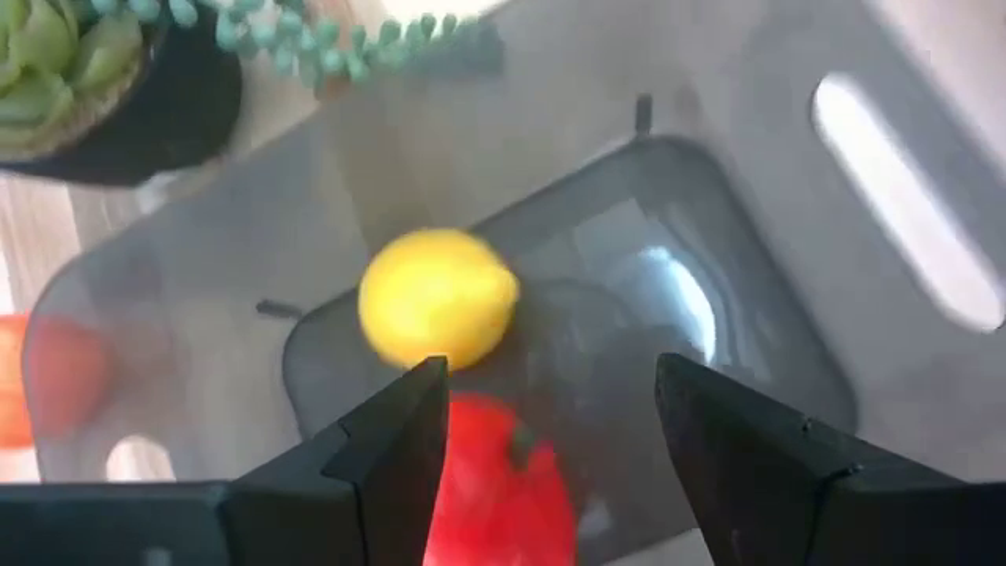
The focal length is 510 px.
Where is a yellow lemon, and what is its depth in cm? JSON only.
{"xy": [437, 285], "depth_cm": 13.8}
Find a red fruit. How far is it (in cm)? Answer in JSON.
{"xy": [505, 521], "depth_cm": 11.9}
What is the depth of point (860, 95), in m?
0.10
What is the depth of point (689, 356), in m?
0.16
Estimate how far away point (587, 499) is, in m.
0.16
